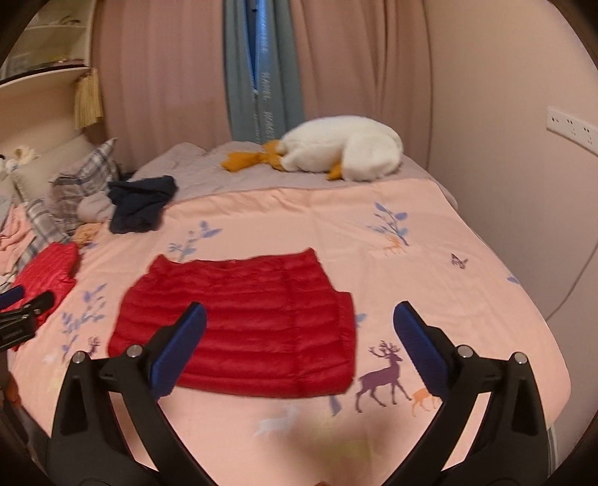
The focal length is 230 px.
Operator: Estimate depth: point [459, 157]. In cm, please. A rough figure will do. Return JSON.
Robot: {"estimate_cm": 103}
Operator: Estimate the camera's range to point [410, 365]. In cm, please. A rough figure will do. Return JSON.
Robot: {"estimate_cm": 30}
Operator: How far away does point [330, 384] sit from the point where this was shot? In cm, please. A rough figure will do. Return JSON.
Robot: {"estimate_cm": 26}
